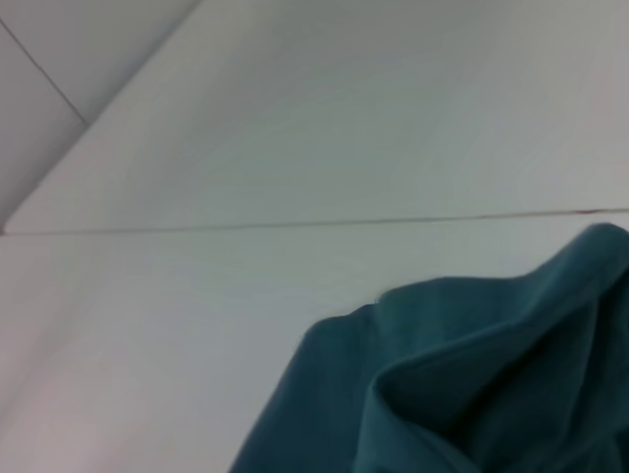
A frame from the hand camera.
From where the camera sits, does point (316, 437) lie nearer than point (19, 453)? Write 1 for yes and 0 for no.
1
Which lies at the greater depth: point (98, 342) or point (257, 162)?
Point (257, 162)
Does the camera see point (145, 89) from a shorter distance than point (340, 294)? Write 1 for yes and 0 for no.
0
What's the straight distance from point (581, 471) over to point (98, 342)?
Around 0.377 m
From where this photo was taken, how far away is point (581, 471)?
Around 0.256 m
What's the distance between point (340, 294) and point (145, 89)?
Around 0.592 m
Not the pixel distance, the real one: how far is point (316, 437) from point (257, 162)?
Around 0.328 m
